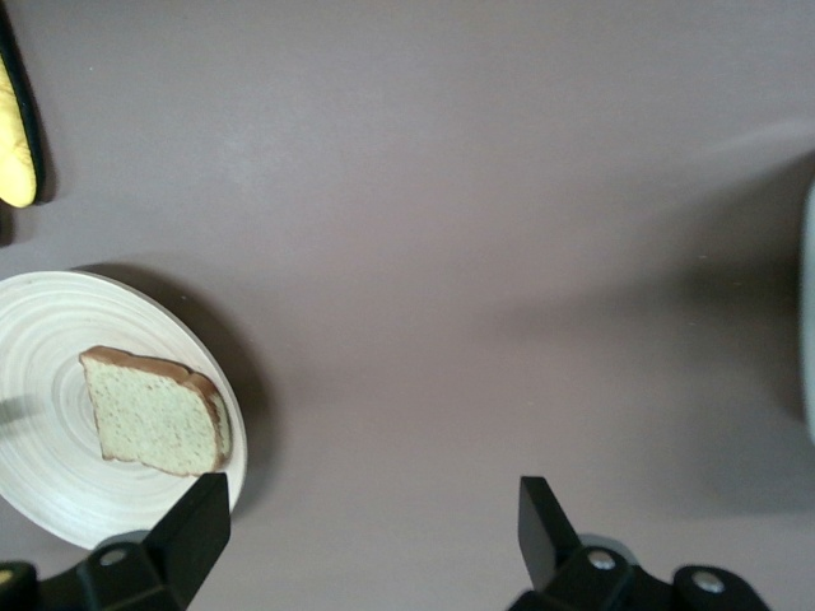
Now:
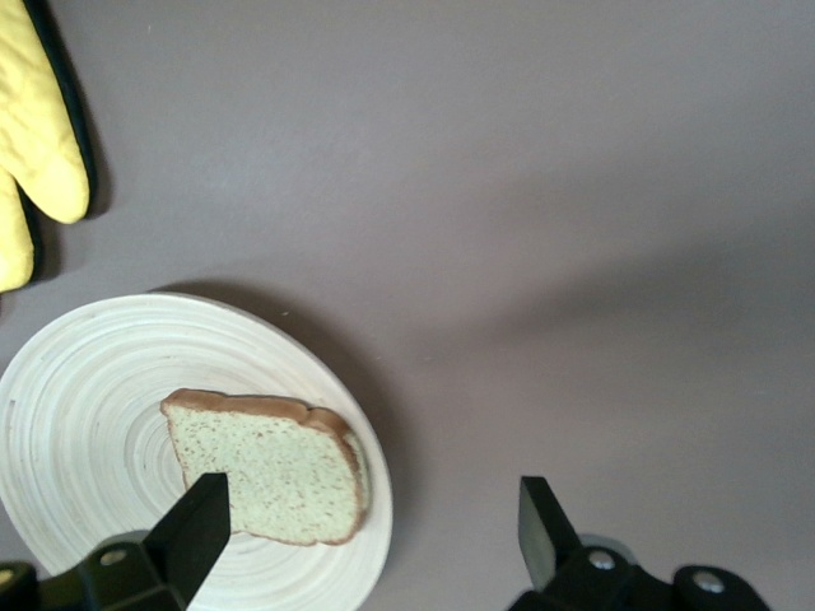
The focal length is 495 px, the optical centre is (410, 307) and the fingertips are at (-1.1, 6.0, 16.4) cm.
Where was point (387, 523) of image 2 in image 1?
[242, 466]
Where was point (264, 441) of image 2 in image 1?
[152, 392]
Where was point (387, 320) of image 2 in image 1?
[259, 313]
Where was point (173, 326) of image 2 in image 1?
[92, 298]
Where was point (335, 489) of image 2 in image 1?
[201, 435]
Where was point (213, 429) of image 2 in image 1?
[116, 379]
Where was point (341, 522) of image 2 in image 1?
[206, 461]
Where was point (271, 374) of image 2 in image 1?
[164, 343]
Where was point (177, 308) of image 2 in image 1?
[94, 285]
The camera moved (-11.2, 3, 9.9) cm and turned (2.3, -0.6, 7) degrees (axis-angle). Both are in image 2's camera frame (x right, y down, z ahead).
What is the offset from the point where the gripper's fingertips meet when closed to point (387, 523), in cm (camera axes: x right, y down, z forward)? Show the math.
In image 1: (242, 466)
Lens distortion: small
Without the rotation = (242, 466) rotated by (-2.3, 0.6, -7) degrees = (267, 507)
Parallax in x = 267 - 387 = -120 px
Pixels from centre = 267 - 410 = -143 px
Depth = (focal length * move right - pixels from centre * move ahead) / parallax = (495 * (-11.2) - (-143) * 9.9) / (-120) = (-5544 - (-1415.7)) / (-120) = -4128.3 / (-120) = 34.4 cm
Right of the camera = (x - centre x) * depth / focal length = (387 - 410) * 34.4 / 495 = -1.6 cm
Down from the camera = (y - centre y) * depth / focal length = (523 - 307) * 34.4 / 495 = 15.0 cm
From the fingertips = (right, down, depth) - fingertips = (-1.6, 15.0, 34.4) - (-1.1, 6.0, 16.4) = (-0.5, 9.0, 18.0) cm
Between the fingers? no
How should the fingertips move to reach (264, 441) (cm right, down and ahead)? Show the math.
In image 1: (152, 392)
Lens distortion: small
Without the rotation = (152, 392) rotated by (-2.3, 0.6, -7) degrees = (170, 443)
Parallax in x = 170 - 264 = -94 px
Pixels from centre = 170 - 410 = -240 px
Depth = (focal length * move right - pixels from centre * move ahead) / parallax = (495 * (-11.2) - (-240) * 9.9) / (-94) = (-5544 - (-2376)) / (-94) = -3168 / (-94) = 33.7 cm
Right of the camera = (x - centre x) * depth / focal length = (264 - 410) * 33.7 / 495 = -9.9 cm
Down from the camera = (y - centre y) * depth / focal length = (441 - 307) * 33.7 / 495 = 9.1 cm
From the fingertips = (right, down, depth) - fingertips = (-9.9, 9.1, 33.7) - (-1.1, 6.0, 16.4) = (-8.8, 3.1, 17.3) cm
Between the fingers? no
